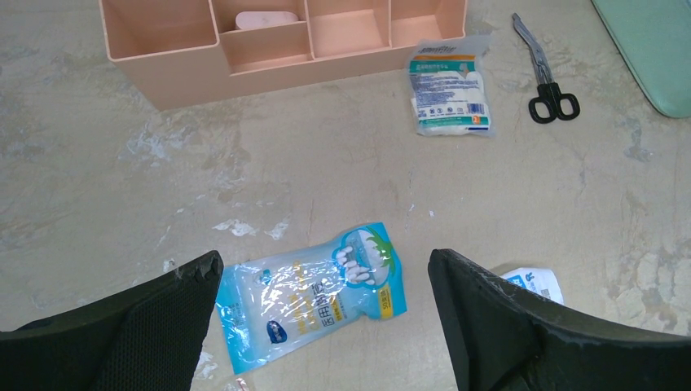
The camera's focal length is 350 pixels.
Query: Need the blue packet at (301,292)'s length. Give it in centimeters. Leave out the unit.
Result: 17.2
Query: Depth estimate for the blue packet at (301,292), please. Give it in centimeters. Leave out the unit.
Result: 31.9
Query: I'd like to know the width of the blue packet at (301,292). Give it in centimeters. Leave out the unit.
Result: 8.1
